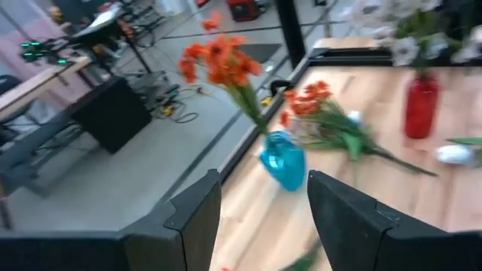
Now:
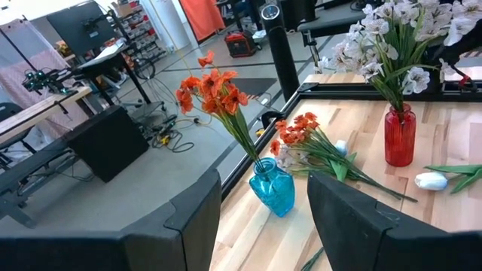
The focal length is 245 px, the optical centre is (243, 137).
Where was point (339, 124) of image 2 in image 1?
[352, 93]
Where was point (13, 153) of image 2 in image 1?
[20, 127]
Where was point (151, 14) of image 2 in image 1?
out of view
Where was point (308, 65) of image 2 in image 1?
[315, 29]
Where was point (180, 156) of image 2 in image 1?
[184, 127]
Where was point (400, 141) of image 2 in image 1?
[421, 111]
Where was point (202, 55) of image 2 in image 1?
[203, 19]
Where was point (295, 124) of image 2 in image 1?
[305, 94]
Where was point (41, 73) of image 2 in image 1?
[37, 43]
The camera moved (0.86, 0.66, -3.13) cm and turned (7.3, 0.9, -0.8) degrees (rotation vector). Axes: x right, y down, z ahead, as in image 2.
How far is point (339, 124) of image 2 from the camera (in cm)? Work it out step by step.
In image 1: (352, 93)
Lens distortion: small
With the camera's turn undone = (352, 93) rotated by (-7.3, -0.9, 0.8) degrees = (346, 126)
Disparity in x = 346 - 339 = 7 px, too small to triangulate
Estimated depth ≈ 68.3 cm
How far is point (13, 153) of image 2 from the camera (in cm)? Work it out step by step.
In image 1: (20, 127)
Lens distortion: small
With the camera's turn undone = (20, 127) rotated by (-7.3, -0.9, 0.8) degrees = (12, 155)
Disparity in y = 155 - 153 = 2 px, too small to triangulate
Estimated depth ≈ 315.8 cm
